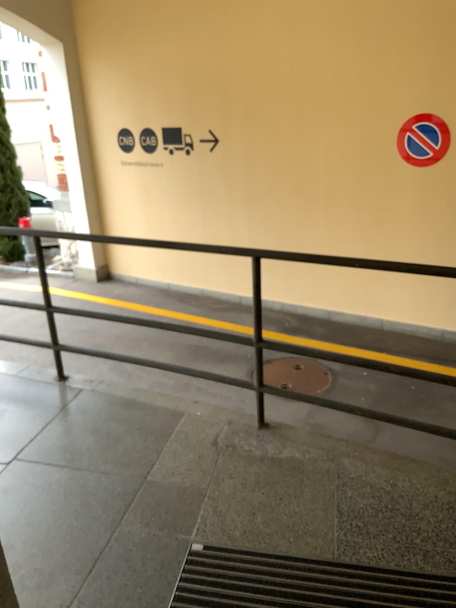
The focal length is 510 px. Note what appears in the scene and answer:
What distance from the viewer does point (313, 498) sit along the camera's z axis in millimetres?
2107

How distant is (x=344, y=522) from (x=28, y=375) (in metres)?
2.16

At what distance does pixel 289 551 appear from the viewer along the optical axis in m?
1.86

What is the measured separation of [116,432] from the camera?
260 centimetres

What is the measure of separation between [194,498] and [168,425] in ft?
1.87

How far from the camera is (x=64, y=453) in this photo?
2449mm

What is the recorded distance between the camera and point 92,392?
301cm

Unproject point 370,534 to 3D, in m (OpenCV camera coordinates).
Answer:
(0.54, 0.89, 1.92)

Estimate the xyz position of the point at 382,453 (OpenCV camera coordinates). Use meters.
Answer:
(0.72, 0.73, 2.37)

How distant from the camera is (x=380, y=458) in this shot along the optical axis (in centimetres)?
232

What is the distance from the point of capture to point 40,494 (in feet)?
7.20

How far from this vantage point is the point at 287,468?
2295 mm

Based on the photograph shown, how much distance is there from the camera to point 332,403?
221 cm

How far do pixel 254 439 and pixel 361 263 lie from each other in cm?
99

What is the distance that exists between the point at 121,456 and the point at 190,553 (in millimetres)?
681

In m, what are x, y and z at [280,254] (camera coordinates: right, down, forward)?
(0.23, -0.19, 2.22)

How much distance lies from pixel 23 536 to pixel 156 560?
0.55 meters
